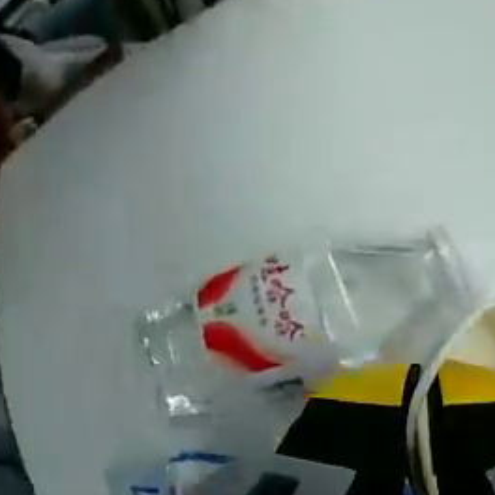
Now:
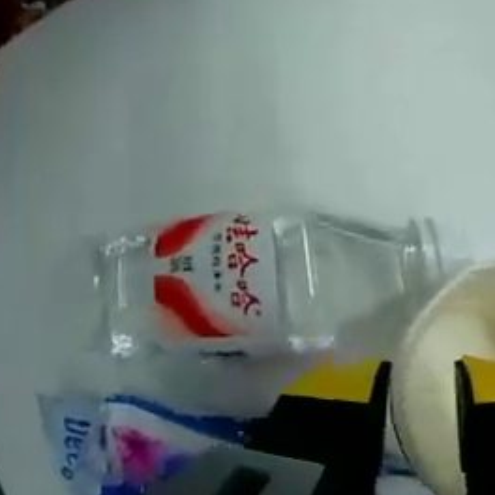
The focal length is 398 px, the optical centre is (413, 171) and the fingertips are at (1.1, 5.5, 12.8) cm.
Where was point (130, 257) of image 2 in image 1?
[173, 319]
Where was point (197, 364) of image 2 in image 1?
[255, 405]
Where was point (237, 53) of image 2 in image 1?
[233, 123]
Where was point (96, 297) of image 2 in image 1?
[147, 364]
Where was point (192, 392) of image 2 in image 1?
[253, 434]
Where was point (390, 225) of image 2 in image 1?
[408, 239]
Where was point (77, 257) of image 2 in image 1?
[120, 332]
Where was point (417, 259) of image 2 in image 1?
[438, 262]
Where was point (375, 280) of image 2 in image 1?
[402, 291]
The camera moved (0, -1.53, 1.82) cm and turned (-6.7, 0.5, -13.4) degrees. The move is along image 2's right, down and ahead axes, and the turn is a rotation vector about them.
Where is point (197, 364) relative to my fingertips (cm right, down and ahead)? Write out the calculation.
Same point in image 1: (255, 405)
Lens distortion: noticeable, but triangulation still works here
Without the rotation = (255, 405) rotated by (6.7, -0.5, 13.4) degrees = (217, 307)
Shift in y = 307 - 364 = -57 px
Pixels from centre = 307 - 171 = 136 px
Depth = (focal length · move down - pixels from centre · move ahead) / shift = (398 · (-1.53) - 136 · 1.82) / (-57) = (-608.94 - 247.52) / (-57) = -856.46 / (-57) = 15.0 cm
Right of the camera ≈ -10.1 cm
Down from the camera ≈ 9.1 cm
From the fingertips = (right, down, depth) - fingertips = (-10.1, 9.1, 15.0) - (1.1, 5.5, 12.8) = (-11.2, 3.6, 2.2) cm
Between the fingers? no
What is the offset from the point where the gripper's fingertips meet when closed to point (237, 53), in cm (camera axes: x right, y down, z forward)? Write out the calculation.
Same point in image 1: (233, 123)
Lens distortion: too large to triangulate
Depth ≈ 22.0 cm
Right of the camera ≈ -10.8 cm
Down from the camera ≈ -7.3 cm
From the fingertips = (right, down, depth) - fingertips = (-10.8, -7.3, 22.0) - (1.1, 5.5, 12.8) = (-11.9, -12.8, 9.2) cm
Between the fingers? no
